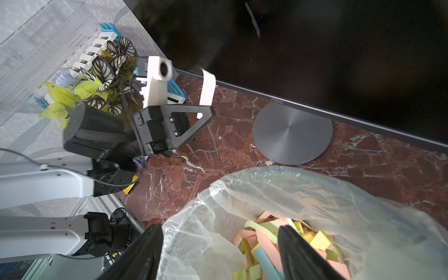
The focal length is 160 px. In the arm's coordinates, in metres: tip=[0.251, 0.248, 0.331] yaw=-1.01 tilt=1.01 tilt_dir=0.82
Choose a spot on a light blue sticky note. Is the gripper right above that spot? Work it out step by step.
Light blue sticky note: at (268, 268)
Spot straight below the gripper: (269, 232)
Offset right in the image ≈ -0.010 m
Offset up in the image ≈ -0.052 m
Image right, in the arm's axes = (cos(yaw), sin(yaw)) = (cos(-1.01), sin(-1.01)) = (0.532, -0.847)
Image up, in the arm's axes = (-sin(yaw), cos(yaw)) = (0.847, 0.532)
Move = offset right × image right + offset up × image up = -0.010 × (0.532, -0.847) + (-0.052) × (0.847, 0.532) = (-0.049, -0.019) m
Target = tip + move = (0.251, 0.248) + (-0.049, -0.019) = (0.202, 0.229) m
Length of the move = √((-0.049)² + (-0.019)²) = 0.053 m
Lined up (within 0.02 m)? 0.053 ≥ 0.02, so no
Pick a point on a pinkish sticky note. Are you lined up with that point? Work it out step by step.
Pinkish sticky note: at (269, 249)
Spot straight below the gripper: (269, 232)
Offset right in the image ≈ -0.004 m
Offset up in the image ≈ -0.025 m
Image right, in the arm's axes = (cos(yaw), sin(yaw)) = (cos(-1.01), sin(-1.01)) = (0.532, -0.847)
Image up, in the arm's axes = (-sin(yaw), cos(yaw)) = (0.847, 0.532)
Move = offset right × image right + offset up × image up = -0.004 × (0.532, -0.847) + (-0.025) × (0.847, 0.532) = (-0.023, -0.010) m
Target = tip + move = (0.251, 0.248) + (-0.023, -0.010) = (0.228, 0.238) m
Length of the move = √((-0.023)² + (-0.010)²) = 0.025 m
Lined up (within 0.02 m)? 0.025 ≥ 0.02, so no
